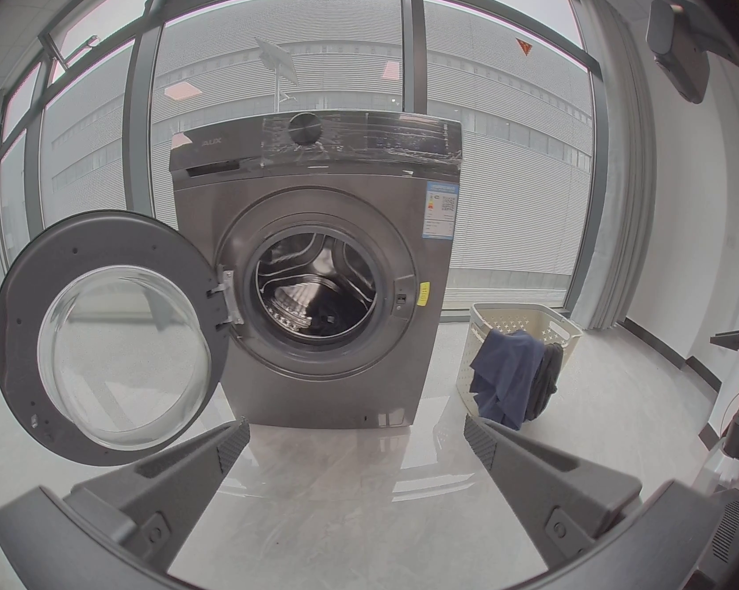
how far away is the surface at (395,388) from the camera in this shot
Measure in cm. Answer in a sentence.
The range from the camera to the surface at (395,388) is 59.3 centimeters.
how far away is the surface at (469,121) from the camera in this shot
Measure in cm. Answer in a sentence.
The range from the camera to the surface at (469,121) is 101.3 centimeters.
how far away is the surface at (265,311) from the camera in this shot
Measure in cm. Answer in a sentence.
The range from the camera to the surface at (265,311) is 54.4 centimeters.
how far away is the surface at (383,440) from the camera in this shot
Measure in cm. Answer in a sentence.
The range from the camera to the surface at (383,440) is 63.1 centimeters.
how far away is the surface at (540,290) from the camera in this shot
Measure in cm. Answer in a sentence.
The range from the camera to the surface at (540,290) is 150.1 centimeters.
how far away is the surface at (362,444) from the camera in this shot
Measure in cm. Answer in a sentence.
The range from the camera to the surface at (362,444) is 61.6 centimeters.
